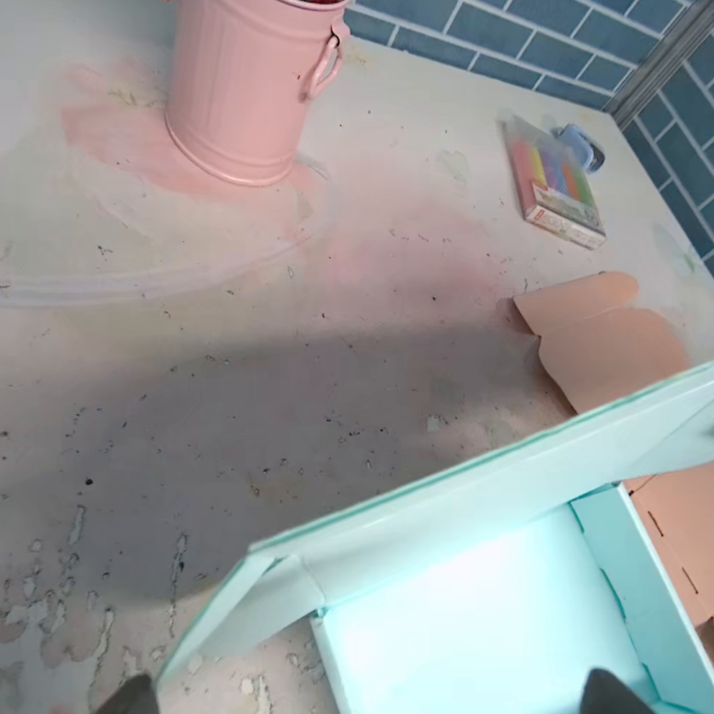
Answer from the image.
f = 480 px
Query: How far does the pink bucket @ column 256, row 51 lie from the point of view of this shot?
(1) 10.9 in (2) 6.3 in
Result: (1) 10.9 in
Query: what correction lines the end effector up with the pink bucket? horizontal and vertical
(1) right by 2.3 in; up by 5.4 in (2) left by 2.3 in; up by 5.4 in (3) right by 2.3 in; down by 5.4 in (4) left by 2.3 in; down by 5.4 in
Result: (2) left by 2.3 in; up by 5.4 in
